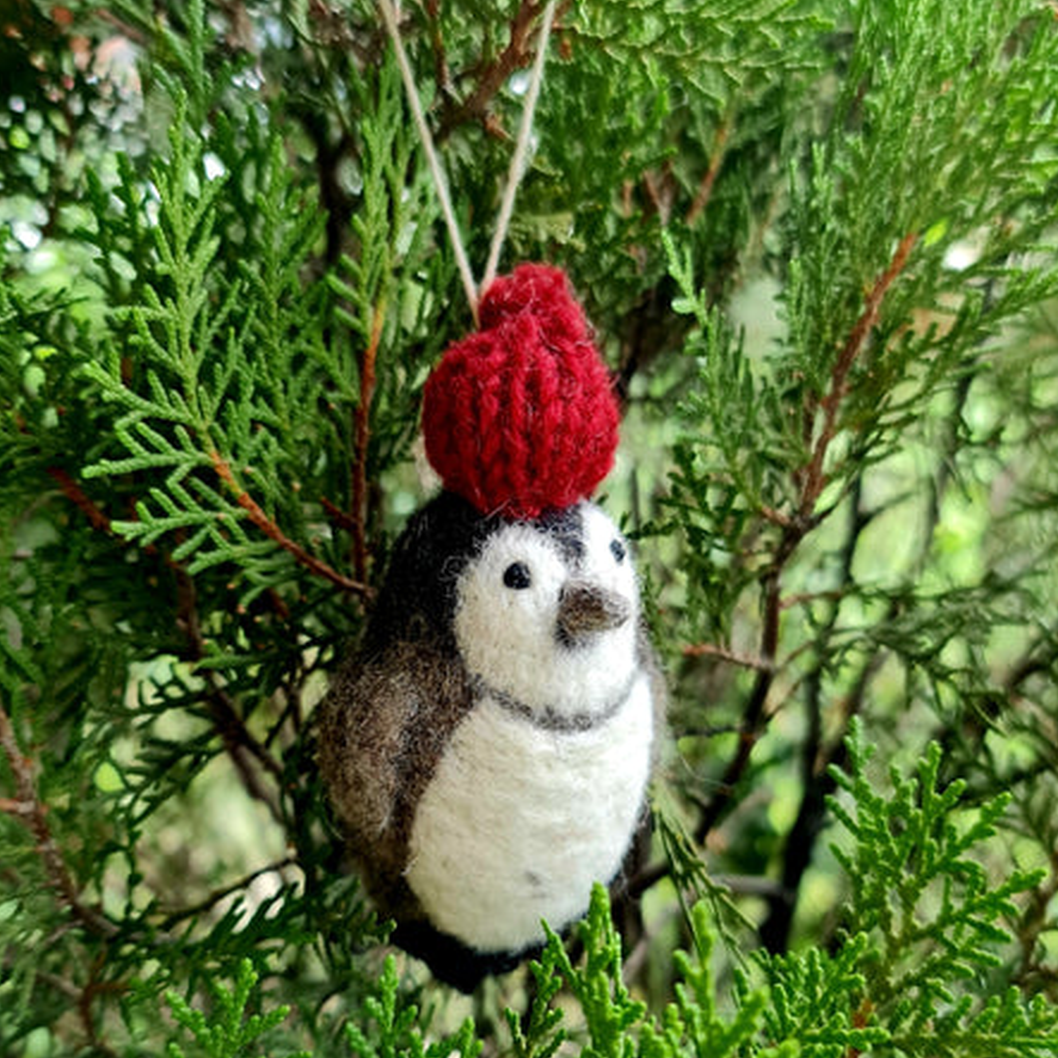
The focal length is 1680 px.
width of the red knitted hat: 2.7cm.
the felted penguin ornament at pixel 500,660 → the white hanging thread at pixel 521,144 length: 7.7cm.
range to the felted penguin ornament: 23.3cm.
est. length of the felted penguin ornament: 10.3cm.
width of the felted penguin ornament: 4.2cm.
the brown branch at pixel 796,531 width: 0.4cm.
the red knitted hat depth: 22.8cm.
